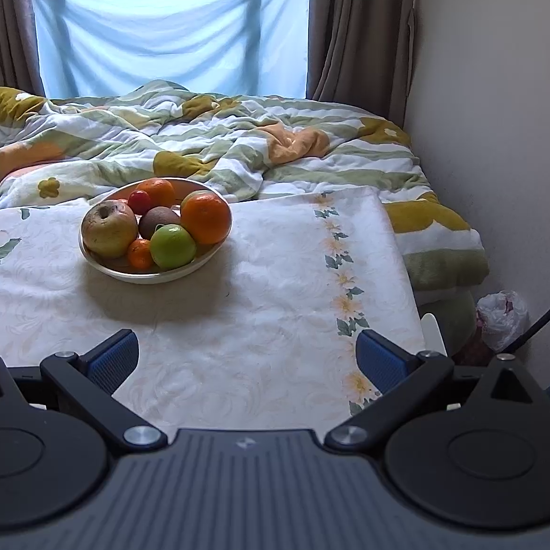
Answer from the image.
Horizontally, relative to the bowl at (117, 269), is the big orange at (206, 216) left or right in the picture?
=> right
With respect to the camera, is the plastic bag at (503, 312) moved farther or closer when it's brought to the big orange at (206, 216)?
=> closer
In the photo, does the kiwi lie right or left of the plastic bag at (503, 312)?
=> left
